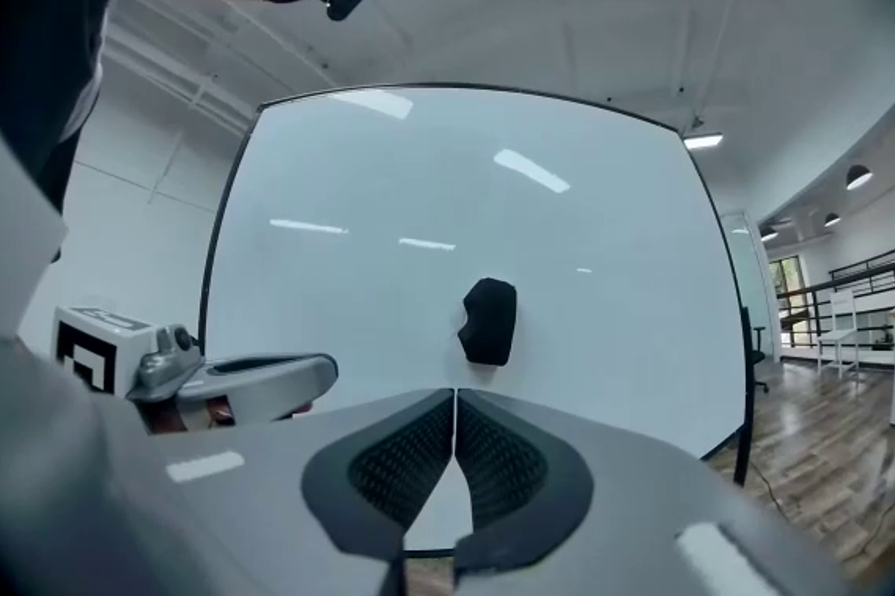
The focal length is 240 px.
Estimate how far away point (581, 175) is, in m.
0.44
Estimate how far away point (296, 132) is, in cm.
42.0
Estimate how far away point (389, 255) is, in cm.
36.8
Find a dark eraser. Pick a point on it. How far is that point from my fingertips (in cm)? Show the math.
Where the fingertips would meet: pixel (440, 385), depth ≈ 10.7 cm
Dark eraser: pixel (488, 323), depth ≈ 31.3 cm
Ahead = object depth − fingertip depth = 31.3 − 10.7 = 20.6 cm
Right of the fingertips ≈ 5.2 cm
Down from the fingertips ≈ 1.3 cm
Distance = √(ahead² + right² + down²) = √(20.6² + 5.2² + 1.3²) = 21.3 cm
